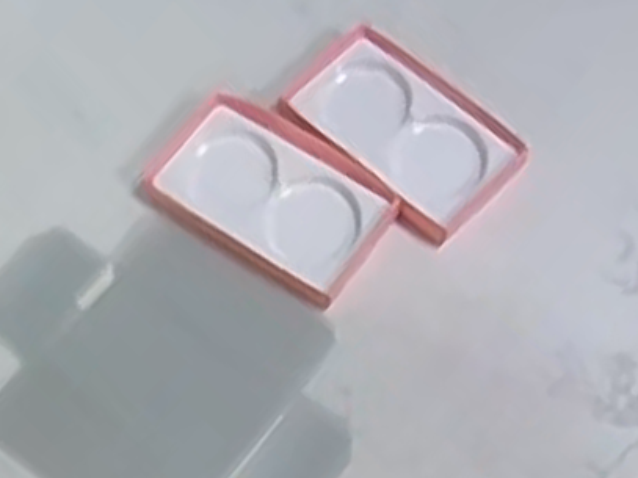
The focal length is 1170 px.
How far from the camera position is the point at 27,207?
74.4cm

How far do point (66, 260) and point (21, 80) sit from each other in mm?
127

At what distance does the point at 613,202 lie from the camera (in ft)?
2.450

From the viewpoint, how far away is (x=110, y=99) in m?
0.771

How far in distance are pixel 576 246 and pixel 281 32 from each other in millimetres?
251

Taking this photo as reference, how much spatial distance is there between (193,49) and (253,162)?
9.7cm

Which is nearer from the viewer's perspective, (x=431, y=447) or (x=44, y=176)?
(x=431, y=447)

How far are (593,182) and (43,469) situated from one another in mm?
389

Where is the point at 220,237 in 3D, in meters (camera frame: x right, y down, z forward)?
(-0.062, -0.001, 0.732)

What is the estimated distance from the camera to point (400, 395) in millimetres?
689

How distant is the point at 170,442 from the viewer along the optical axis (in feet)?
2.259

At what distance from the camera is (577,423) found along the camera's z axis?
2.280ft

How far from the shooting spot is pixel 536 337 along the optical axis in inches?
28.07

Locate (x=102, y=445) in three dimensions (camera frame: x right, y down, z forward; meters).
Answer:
(-0.129, 0.123, 0.687)

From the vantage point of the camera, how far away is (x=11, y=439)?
0.688 metres

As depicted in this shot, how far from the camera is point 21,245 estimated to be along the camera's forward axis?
0.738 metres

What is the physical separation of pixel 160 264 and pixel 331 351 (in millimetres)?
124

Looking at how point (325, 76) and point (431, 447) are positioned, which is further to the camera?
point (325, 76)

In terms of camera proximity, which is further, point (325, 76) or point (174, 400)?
point (325, 76)

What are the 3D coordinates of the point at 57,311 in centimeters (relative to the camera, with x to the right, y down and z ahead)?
(-16.4, 4.5, 72.6)

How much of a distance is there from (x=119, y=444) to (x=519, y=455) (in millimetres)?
235
